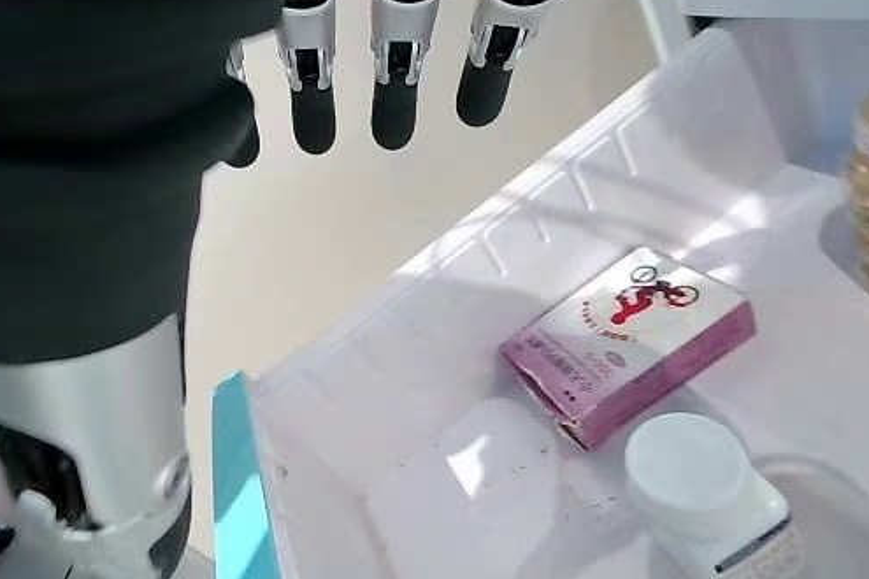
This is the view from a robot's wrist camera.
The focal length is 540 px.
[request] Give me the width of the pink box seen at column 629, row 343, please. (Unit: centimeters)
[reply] 7.6
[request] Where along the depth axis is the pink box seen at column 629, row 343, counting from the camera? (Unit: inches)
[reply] 11.1
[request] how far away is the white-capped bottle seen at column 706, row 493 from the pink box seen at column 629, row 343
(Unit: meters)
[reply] 0.115
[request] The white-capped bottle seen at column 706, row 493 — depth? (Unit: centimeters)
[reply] 17.4
